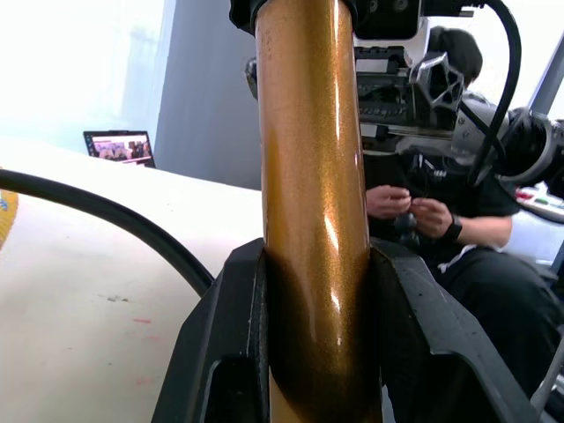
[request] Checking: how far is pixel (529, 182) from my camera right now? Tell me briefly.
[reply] Maybe 12.6 inches.
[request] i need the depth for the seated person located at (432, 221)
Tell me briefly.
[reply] Around 36.4 inches.
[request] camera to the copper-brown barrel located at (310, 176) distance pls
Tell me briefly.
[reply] The copper-brown barrel located at (310, 176) sits about 3.3 inches away.
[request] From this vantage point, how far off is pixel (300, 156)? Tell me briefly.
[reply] Its depth is about 3.3 inches.
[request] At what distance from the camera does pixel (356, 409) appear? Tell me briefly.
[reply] It's 2.8 inches away.
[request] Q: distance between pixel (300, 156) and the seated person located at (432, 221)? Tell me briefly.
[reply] Roughly 36.6 inches.
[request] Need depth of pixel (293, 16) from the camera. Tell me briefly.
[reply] Estimated at 3.5 inches.
